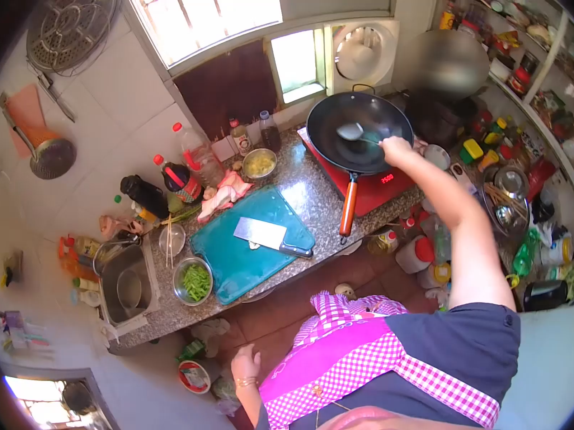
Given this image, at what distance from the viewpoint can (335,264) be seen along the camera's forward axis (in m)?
1.357

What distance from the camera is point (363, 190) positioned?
2.192 feet

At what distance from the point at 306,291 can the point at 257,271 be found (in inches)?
29.69

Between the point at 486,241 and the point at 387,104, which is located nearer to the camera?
the point at 486,241

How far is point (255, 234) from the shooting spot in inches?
29.58

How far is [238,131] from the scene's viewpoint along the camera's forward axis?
2.468 ft

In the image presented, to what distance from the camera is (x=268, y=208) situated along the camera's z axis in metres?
0.792

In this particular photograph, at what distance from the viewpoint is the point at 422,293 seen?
1.185 m

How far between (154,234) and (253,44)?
2.740 feet

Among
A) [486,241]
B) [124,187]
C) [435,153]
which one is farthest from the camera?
[435,153]

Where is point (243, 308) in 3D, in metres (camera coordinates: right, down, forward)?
(-0.302, 0.638, 1.390)

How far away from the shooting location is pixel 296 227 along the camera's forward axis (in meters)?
0.753

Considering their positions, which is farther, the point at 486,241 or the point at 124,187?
the point at 124,187

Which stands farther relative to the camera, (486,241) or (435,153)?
(435,153)

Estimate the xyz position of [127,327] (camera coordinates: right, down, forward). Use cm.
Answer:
(-73.5, 50.9, 70.7)

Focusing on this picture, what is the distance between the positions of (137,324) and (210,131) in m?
0.866

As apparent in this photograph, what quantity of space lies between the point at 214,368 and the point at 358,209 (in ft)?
4.246

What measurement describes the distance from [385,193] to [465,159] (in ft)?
1.624

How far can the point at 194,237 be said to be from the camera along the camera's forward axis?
791mm

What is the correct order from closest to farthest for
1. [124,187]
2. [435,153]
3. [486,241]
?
[486,241], [124,187], [435,153]

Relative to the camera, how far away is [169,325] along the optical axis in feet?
2.262

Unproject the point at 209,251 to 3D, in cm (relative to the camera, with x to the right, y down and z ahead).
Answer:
(-28.4, 13.5, 76.4)

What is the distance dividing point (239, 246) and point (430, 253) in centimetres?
104.8
